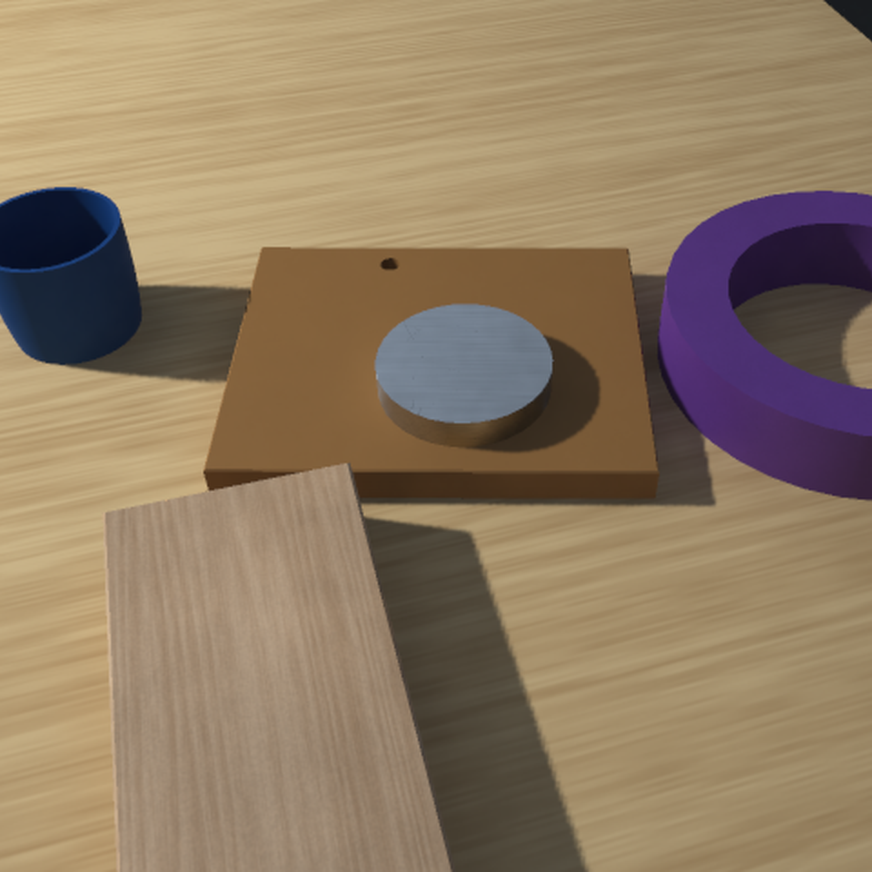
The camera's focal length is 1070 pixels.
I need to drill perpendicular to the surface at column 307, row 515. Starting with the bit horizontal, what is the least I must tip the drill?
90 degrees
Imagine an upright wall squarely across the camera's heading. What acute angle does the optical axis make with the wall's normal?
46 degrees
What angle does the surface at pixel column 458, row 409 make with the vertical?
90 degrees
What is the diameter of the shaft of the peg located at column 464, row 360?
0.049 m
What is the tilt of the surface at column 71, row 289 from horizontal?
89 degrees
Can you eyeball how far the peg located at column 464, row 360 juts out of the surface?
0.009 m
